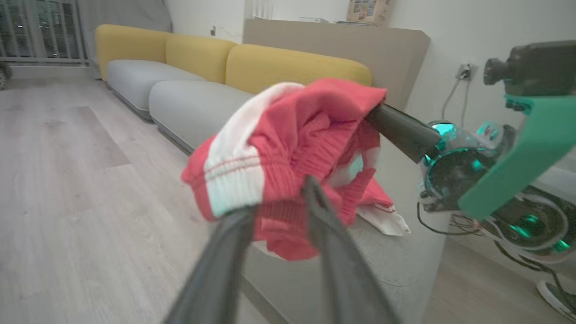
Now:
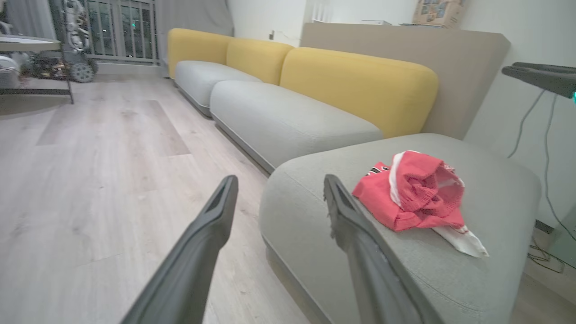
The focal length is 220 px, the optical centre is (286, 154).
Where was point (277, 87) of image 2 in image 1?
[222, 86]
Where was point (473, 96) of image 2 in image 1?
[402, 89]
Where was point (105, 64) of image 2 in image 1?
[21, 67]
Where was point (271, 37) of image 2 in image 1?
[212, 33]
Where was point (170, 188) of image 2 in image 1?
[108, 204]
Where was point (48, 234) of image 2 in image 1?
out of view
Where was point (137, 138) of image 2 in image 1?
[65, 152]
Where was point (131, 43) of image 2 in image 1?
[52, 42]
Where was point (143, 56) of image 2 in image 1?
[68, 55]
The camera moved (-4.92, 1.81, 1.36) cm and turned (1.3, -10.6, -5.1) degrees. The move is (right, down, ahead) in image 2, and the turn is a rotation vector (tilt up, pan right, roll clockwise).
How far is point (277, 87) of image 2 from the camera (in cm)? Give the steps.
Match in image 1: (222, 86)
Lens distortion: small
With the camera's turn undone = (222, 86) rotated by (-1.3, 10.6, 5.1) degrees = (270, 90)
Parallax in x = 270 - 277 = -7 px, too small to triangulate
Depth by eye: about 155.5 cm
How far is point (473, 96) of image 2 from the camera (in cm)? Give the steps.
Match in image 1: (402, 89)
Lens distortion: too large to triangulate
Depth by eye: about 107.3 cm
